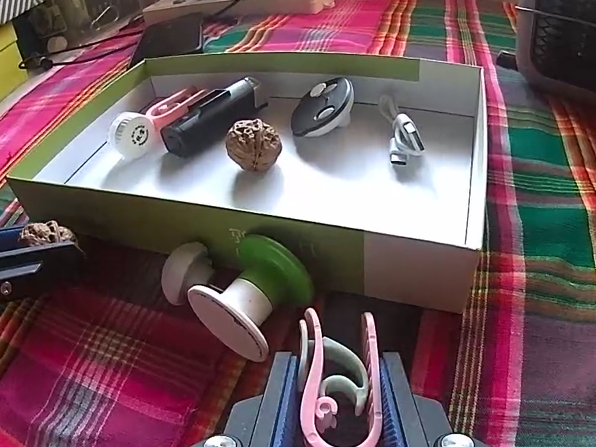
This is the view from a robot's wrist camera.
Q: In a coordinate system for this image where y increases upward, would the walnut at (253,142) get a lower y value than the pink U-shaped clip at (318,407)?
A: no
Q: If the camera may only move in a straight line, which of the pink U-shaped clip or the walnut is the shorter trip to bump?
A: the pink U-shaped clip
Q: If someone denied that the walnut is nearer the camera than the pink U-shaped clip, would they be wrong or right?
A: right
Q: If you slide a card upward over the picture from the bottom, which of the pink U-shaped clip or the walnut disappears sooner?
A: the pink U-shaped clip
